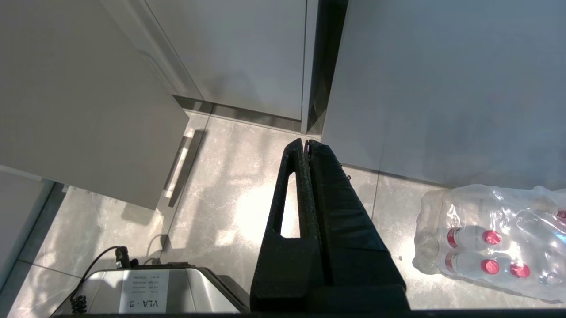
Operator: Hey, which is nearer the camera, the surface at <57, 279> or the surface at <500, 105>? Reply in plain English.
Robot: Of the surface at <57, 279> and the surface at <500, 105>, the one in front from the camera's view is the surface at <500, 105>.
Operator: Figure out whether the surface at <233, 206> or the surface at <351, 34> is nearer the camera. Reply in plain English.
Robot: Between the surface at <351, 34> and the surface at <233, 206>, the one that comes first in depth is the surface at <351, 34>.
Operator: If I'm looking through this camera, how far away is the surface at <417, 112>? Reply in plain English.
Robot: In camera coordinates, the surface at <417, 112> has a depth of 53.4 cm.
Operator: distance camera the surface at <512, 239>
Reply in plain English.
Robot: Looking through the camera, the surface at <512, 239> is about 66.8 cm away.
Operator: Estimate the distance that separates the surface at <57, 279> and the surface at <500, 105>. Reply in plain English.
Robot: The distance separating the surface at <57, 279> and the surface at <500, 105> is roughly 118.3 cm.
